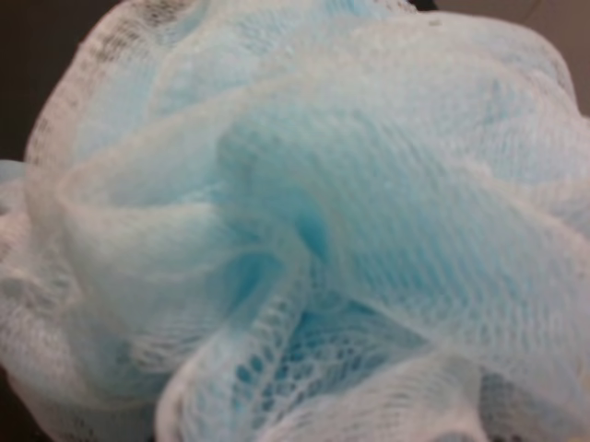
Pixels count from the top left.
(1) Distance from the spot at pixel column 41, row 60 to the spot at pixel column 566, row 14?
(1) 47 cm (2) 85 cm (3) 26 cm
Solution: (1)
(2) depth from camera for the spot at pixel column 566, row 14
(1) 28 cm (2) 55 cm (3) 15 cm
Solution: (2)
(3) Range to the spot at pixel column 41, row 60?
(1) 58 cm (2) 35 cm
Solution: (2)
